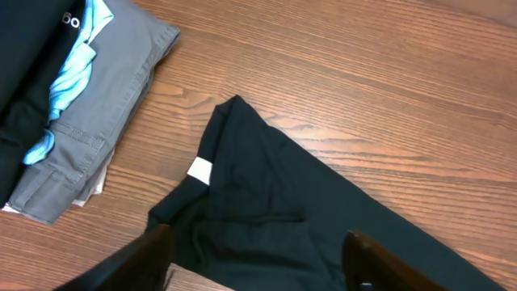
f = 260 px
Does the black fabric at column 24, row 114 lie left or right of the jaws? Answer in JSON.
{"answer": "left"}
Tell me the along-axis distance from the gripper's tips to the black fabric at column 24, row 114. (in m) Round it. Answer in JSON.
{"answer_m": 0.16}
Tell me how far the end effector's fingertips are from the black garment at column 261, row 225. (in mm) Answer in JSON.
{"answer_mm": 264}
